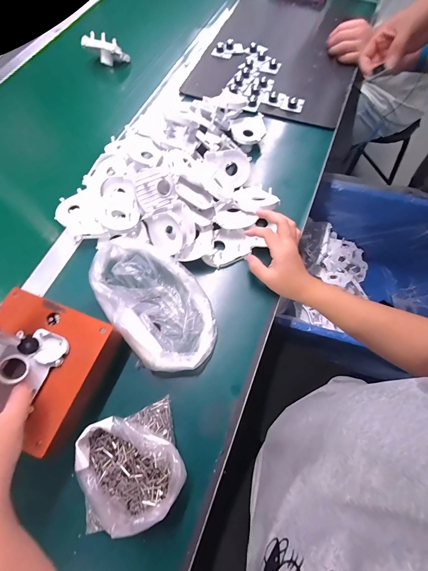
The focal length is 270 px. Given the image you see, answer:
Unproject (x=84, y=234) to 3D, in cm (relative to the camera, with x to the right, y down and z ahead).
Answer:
(-20.9, -8.2, 43.0)

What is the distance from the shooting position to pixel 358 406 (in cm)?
25.1

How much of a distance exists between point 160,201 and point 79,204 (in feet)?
0.500

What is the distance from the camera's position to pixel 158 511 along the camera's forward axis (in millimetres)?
271

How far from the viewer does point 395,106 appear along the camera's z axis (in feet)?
2.700

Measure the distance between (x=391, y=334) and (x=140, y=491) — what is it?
36.4cm

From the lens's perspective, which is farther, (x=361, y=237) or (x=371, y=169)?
(x=371, y=169)

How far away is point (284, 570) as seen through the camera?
218 mm

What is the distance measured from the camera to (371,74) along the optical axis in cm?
48.4

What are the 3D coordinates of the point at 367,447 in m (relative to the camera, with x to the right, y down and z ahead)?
(0.125, 0.132, 0.217)

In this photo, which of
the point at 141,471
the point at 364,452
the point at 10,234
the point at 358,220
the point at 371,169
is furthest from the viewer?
the point at 371,169

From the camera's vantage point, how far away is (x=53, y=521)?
298mm

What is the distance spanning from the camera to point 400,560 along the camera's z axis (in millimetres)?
168

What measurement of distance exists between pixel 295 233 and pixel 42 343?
0.364 meters

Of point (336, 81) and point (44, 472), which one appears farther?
point (336, 81)

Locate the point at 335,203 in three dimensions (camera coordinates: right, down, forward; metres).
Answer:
(0.336, -0.225, 0.733)

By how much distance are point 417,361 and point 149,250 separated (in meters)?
0.398

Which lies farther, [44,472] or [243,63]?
[243,63]

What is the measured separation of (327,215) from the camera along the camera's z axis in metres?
0.779

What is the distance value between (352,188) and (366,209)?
9.0 cm

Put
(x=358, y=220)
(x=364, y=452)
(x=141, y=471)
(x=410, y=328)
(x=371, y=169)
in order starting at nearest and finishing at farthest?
(x=364, y=452) → (x=141, y=471) → (x=410, y=328) → (x=358, y=220) → (x=371, y=169)

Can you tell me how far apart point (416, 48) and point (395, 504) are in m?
0.673

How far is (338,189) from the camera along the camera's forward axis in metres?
0.692
